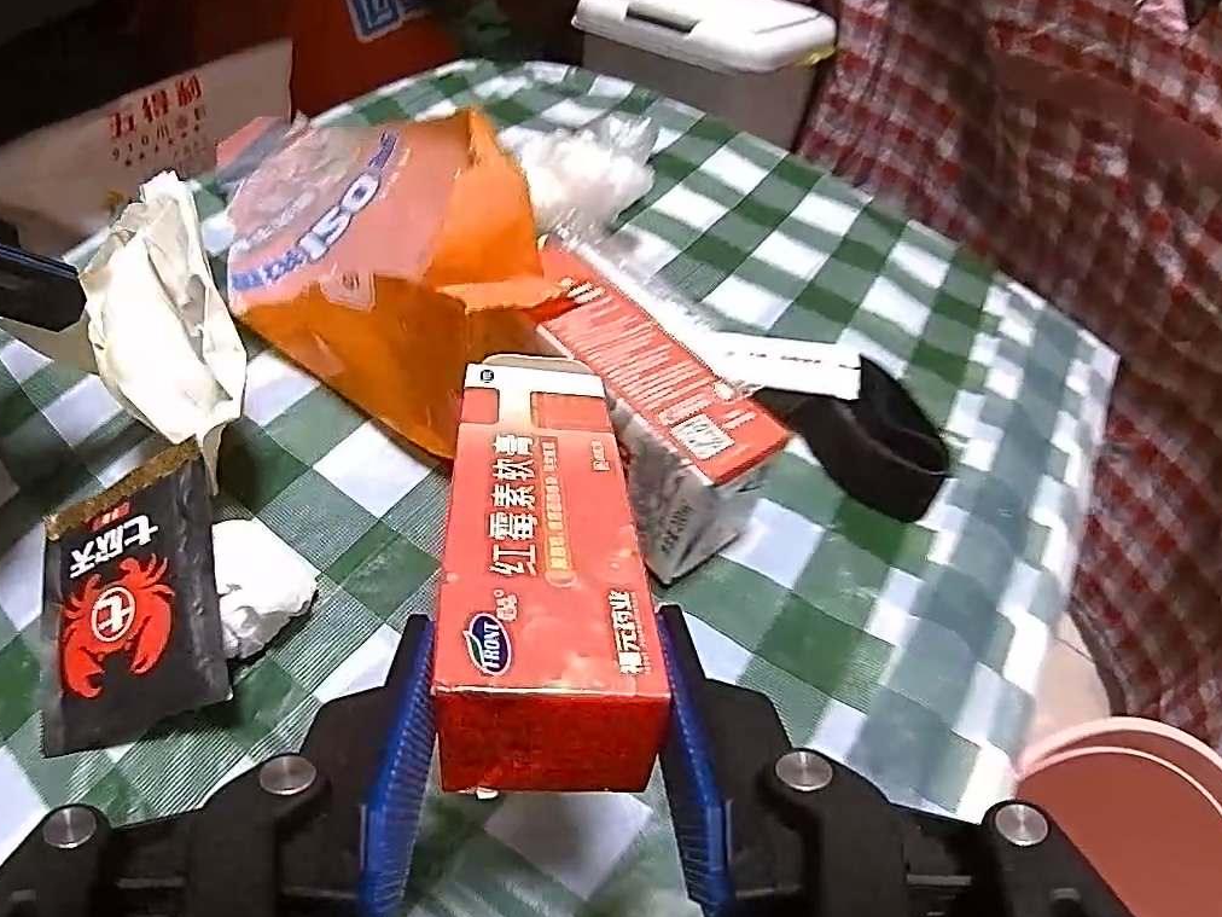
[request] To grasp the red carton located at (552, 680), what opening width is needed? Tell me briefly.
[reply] It's about 32 millimeters across.
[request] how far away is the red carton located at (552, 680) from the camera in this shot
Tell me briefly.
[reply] Maybe 98 millimeters.
